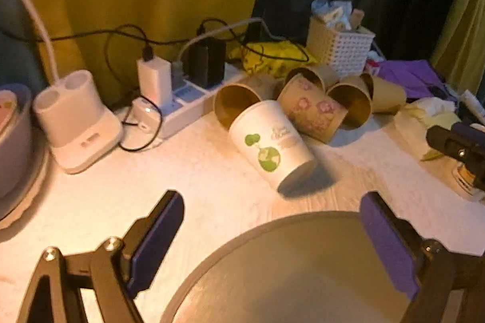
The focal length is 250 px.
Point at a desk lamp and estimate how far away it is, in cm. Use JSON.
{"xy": [82, 129], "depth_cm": 24.4}
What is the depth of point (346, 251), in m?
0.208
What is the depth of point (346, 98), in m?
0.353
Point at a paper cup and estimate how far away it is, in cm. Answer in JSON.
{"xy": [261, 133], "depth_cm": 24.7}
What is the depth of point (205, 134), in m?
0.312
